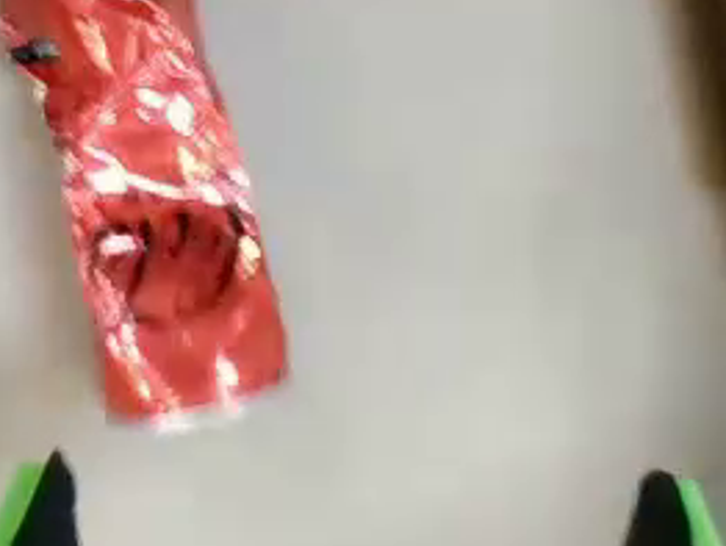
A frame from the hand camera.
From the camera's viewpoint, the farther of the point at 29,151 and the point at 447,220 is the point at 447,220.
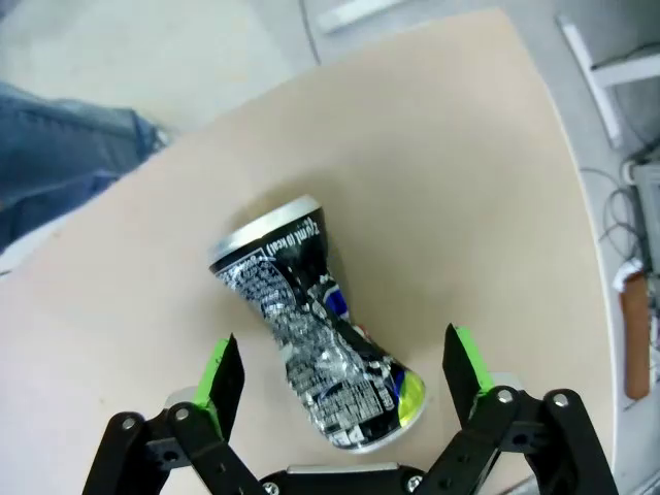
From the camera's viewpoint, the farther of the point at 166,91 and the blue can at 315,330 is the point at 166,91.
